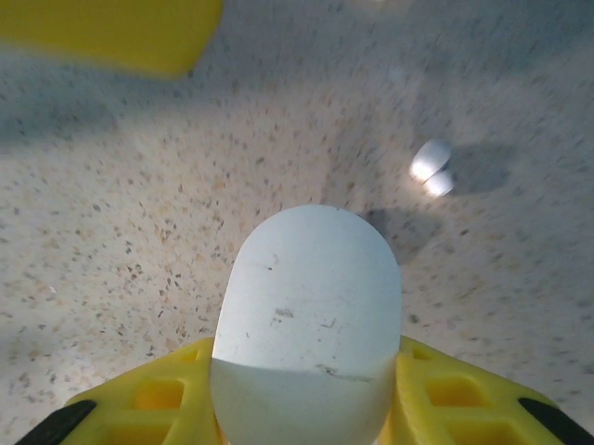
**Question:** Which one is more distant from the lens: the spot at pixel (452, 243) or the spot at pixel (358, 375)?
**Answer:** spot at pixel (452, 243)

**Question:** Given the spot at pixel (332, 296) and the spot at pixel (184, 157), return the one closer to the camera.
**Answer:** spot at pixel (332, 296)

**Question:** Which of the spot at pixel (375, 322) or the spot at pixel (13, 164) is the shorter distance from the camera?
**Answer:** spot at pixel (375, 322)

**Question:** the depth at the spot at pixel (304, 121)? [centimeters]
**Answer:** 19.4

